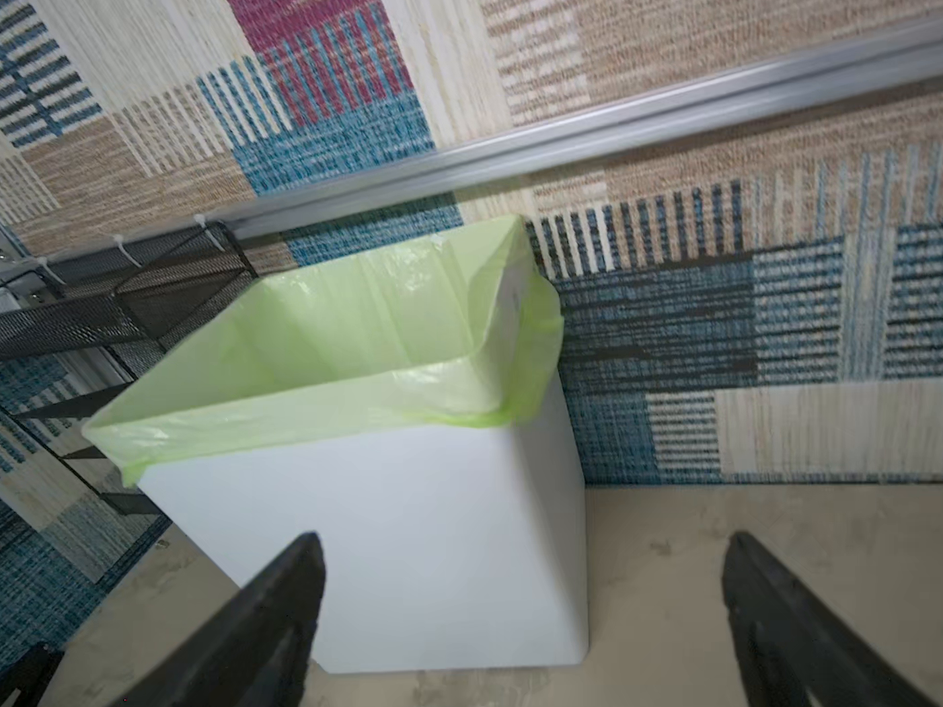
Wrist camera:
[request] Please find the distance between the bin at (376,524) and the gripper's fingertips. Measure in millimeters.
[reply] 247mm
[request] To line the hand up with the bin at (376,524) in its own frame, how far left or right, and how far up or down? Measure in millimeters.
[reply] left: 97mm and down: 171mm
